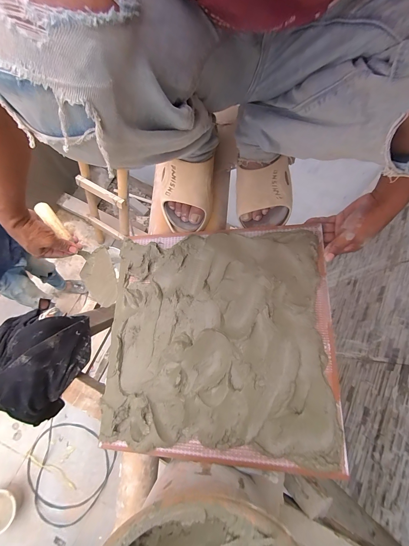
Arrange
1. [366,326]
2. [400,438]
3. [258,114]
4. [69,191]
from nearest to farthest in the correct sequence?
[258,114] < [400,438] < [366,326] < [69,191]

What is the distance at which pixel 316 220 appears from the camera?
1.551ft

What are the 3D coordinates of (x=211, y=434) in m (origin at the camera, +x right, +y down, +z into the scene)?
(0.011, 0.256, 0.399)

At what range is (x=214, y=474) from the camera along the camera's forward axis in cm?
36.2

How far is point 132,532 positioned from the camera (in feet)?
0.881

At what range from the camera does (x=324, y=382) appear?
387 millimetres

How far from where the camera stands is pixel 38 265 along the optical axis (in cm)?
151.8

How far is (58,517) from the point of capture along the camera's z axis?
1.677 metres

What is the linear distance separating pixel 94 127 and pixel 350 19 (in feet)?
0.815

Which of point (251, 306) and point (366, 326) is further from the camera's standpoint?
point (366, 326)

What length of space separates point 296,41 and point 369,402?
946 millimetres

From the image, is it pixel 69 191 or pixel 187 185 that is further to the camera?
pixel 69 191

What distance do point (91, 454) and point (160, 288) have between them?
76.61 inches

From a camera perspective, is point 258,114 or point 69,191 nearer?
point 258,114

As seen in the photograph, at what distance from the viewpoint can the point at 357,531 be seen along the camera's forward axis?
656 millimetres

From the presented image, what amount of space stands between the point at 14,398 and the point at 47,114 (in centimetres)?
58.6

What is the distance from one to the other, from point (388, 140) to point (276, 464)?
0.438m

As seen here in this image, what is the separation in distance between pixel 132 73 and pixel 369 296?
3.841 feet

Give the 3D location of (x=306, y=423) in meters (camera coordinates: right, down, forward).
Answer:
(0.154, 0.227, 0.379)

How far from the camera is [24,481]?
5.592 feet

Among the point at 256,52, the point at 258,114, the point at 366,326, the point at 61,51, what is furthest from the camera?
the point at 366,326

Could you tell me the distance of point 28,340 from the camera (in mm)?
539

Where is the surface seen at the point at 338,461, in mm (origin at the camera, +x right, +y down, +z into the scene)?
(190, 266, 355)
